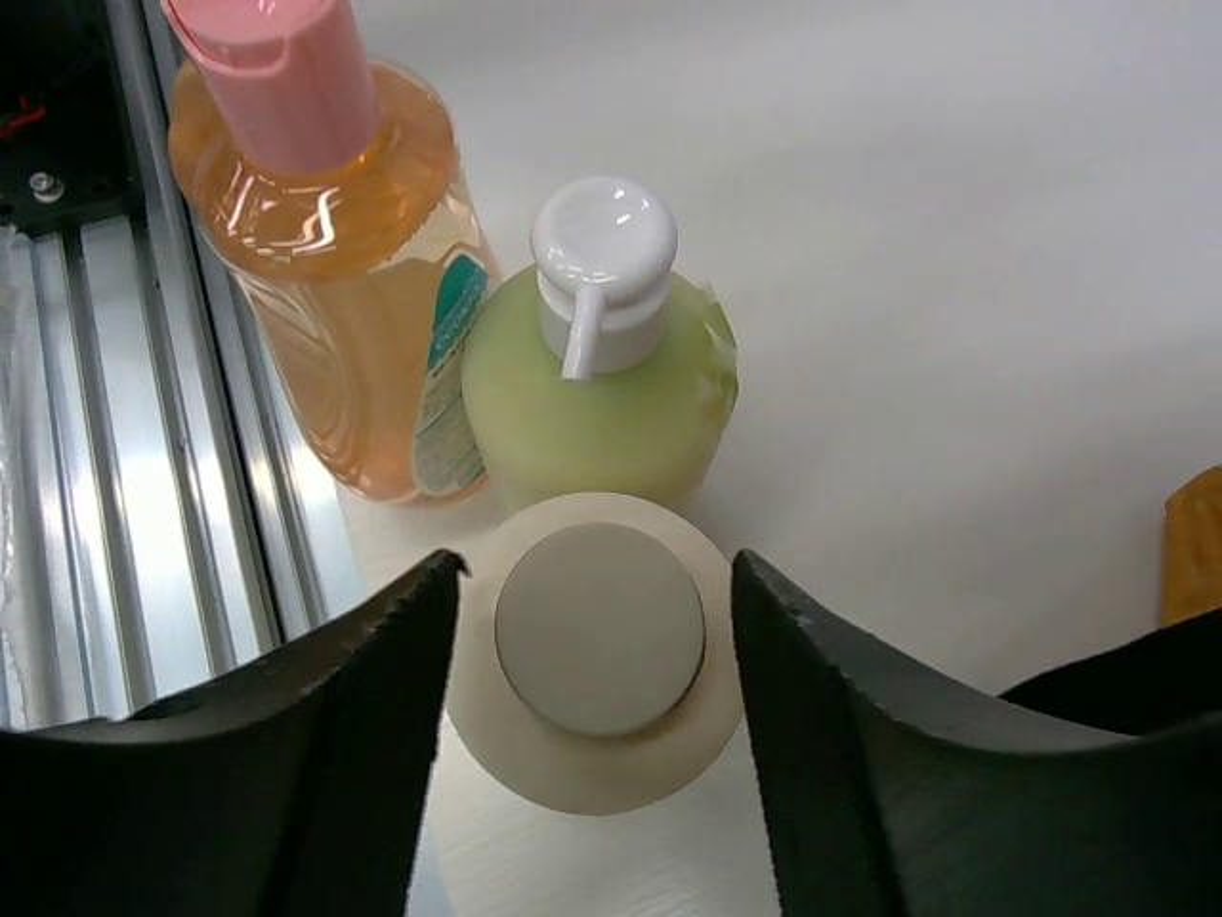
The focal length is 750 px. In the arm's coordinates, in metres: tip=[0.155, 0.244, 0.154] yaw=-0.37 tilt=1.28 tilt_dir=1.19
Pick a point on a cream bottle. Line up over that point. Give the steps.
Cream bottle: pixel (598, 640)
Spot straight below the gripper: (592, 566)
Error right in the image ≈ 0.001 m
Error up in the image ≈ -0.017 m
Image right, in the arm's axes = (cos(yaw), sin(yaw)) = (cos(-0.37), sin(-0.37)) = (0.932, -0.362)
Image up, in the arm's axes = (-sin(yaw), cos(yaw)) = (0.362, 0.932)
Move = error right × image right + error up × image up = 0.001 × (0.932, -0.362) + (-0.017) × (0.362, 0.932) = (-0.005, -0.016) m
Target = tip + move = (0.155, 0.244) + (-0.005, -0.016) = (0.150, 0.228) m
Length of the move = √((-0.005)² + (-0.016)²) = 0.017 m
Lined up before moving (within 0.02 m)? 0.017 < 0.02, so yes
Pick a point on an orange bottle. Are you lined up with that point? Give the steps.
Orange bottle: pixel (325, 287)
Spot straight below the gripper: (592, 566)
Error right in the image ≈ -0.060 m
Error up in the image ≈ 0.059 m
Image right, in the arm's axes = (cos(yaw), sin(yaw)) = (cos(-0.37), sin(-0.37)) = (0.932, -0.362)
Image up, in the arm's axes = (-sin(yaw), cos(yaw)) = (0.362, 0.932)
Move = error right × image right + error up × image up = -0.060 × (0.932, -0.362) + 0.059 × (0.362, 0.932) = (-0.035, 0.077) m
Target = tip + move = (0.155, 0.244) + (-0.035, 0.077) = (0.120, 0.321) m
Length of the move = √((-0.035)² + 0.077²) = 0.085 m
Lined up (within 0.02 m)? 0.085 ≥ 0.02, so no
